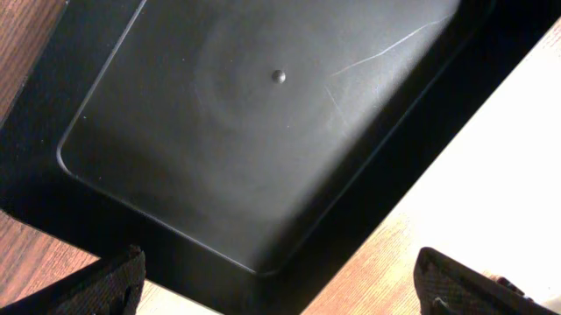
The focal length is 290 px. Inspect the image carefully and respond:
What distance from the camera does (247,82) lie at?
17.4 cm

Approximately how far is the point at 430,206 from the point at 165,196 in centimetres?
19.4

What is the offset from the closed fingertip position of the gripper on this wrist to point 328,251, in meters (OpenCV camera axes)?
(0.033, 0.027, 0.089)

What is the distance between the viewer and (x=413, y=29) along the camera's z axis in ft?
0.577

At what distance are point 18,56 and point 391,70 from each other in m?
0.218

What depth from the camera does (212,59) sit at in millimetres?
167

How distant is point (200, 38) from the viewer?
163 mm

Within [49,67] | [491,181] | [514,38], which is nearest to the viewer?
[49,67]

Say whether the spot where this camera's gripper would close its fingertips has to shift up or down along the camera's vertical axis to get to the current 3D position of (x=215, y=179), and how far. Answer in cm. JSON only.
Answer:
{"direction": "up", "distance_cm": 1.9}

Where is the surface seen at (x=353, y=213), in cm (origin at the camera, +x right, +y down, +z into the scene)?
(4.9, 3.7, 18.4)

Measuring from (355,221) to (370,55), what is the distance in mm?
105

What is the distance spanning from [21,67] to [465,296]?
0.742 feet

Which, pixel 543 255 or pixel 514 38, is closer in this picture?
pixel 514 38

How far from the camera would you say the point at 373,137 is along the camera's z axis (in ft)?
0.634

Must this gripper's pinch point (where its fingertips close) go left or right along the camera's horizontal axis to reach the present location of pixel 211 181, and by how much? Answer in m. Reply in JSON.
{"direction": "left", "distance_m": 0.044}

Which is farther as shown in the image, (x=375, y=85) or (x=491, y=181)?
(x=491, y=181)

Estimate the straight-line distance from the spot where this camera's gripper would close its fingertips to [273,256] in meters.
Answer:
0.123

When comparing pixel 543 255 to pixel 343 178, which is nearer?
pixel 343 178

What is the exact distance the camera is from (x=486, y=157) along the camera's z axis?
0.210 m

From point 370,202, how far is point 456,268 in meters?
0.102

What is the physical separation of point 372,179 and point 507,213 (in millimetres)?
132

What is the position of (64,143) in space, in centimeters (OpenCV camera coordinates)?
(-12.9, -0.8, 17.0)

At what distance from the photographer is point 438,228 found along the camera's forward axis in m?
0.223

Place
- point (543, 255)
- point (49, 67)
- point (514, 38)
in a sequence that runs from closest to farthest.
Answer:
point (49, 67), point (514, 38), point (543, 255)

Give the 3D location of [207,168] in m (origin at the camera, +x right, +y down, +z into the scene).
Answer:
(-0.046, 0.008, 0.186)

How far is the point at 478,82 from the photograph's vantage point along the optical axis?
16.1 centimetres

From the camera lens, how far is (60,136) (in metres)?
0.166
